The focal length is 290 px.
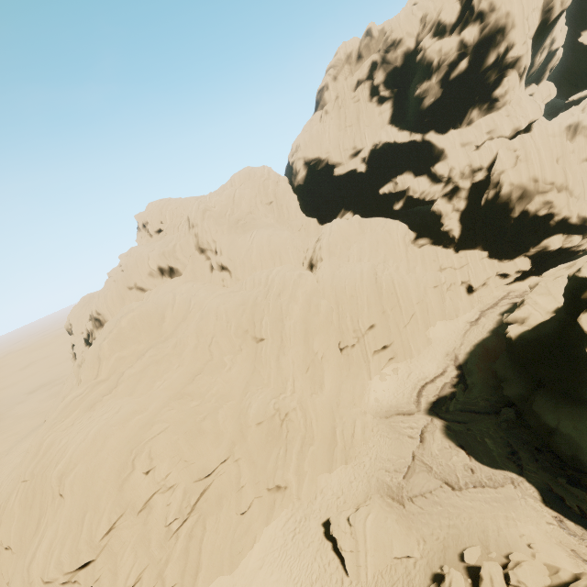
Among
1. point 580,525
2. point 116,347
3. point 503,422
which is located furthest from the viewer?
point 116,347

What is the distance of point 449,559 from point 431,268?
102 feet

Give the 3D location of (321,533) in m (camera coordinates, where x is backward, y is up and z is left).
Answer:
(-18.67, -15.26, -1.78)

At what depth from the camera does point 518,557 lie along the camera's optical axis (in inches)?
531

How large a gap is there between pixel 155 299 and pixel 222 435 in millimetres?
21644

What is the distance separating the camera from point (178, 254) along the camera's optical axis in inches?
1678

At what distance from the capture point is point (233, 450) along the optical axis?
20.7m

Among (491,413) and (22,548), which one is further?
(491,413)

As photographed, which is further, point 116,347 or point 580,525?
point 116,347

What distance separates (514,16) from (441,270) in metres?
27.7

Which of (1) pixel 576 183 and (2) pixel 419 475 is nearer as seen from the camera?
(2) pixel 419 475

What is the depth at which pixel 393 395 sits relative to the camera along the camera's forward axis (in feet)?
89.8

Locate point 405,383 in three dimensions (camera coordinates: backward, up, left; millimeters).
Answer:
(-28266, -8701, -10820)

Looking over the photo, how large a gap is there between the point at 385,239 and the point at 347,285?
13.1 metres

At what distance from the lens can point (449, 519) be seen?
1673 centimetres

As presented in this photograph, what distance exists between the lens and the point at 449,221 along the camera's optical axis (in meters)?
37.6

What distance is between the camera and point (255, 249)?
38562mm

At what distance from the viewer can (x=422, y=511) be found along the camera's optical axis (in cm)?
1772

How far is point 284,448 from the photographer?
22.6 m

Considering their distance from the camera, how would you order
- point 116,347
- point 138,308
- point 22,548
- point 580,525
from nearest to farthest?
point 580,525
point 22,548
point 116,347
point 138,308

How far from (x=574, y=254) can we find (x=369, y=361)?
3092 cm

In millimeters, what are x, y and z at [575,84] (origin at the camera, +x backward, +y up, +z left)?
(-44719, 31792, -42972)

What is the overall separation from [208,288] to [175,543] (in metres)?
25.5
